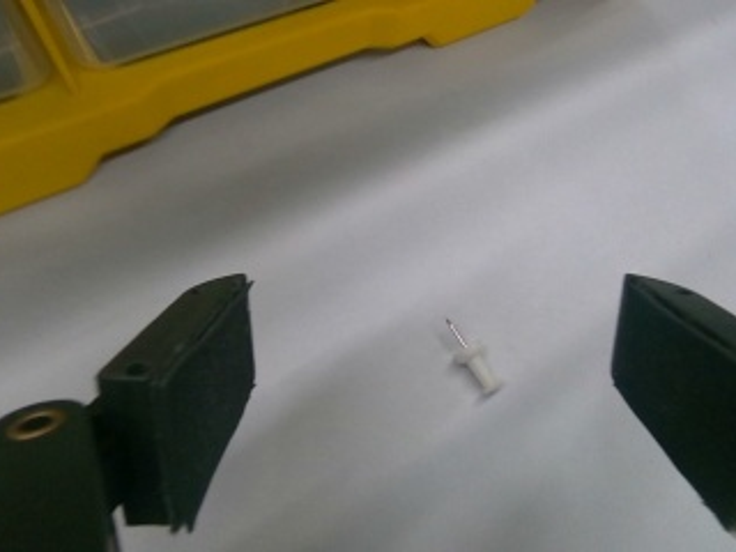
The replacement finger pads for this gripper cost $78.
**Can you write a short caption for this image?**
An open robot gripper hovers over a small white push pin on a pale surface.

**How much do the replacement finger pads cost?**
The replacement finger pads cost $78.

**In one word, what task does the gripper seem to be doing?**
Grasping

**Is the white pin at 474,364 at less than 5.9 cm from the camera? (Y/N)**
N.

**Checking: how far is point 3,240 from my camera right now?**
14.6 cm.

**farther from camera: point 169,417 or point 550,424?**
Point 550,424.

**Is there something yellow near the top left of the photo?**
Yes, there is a yellow object at the top left.

